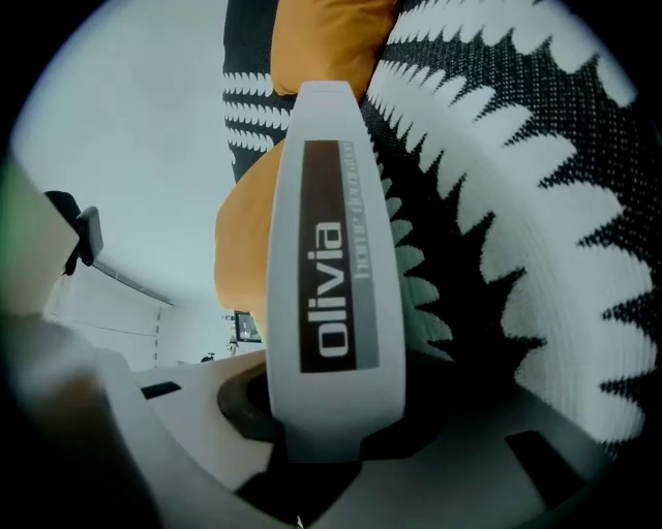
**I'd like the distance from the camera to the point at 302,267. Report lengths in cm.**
6.4 centimetres.

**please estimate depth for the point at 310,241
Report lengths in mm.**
67 millimetres.

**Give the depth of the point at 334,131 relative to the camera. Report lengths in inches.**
3.6 inches.

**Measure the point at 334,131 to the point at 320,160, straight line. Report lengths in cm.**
3.6 centimetres.

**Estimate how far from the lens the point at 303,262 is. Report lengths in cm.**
6.4 centimetres.

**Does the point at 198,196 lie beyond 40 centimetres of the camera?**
Yes.

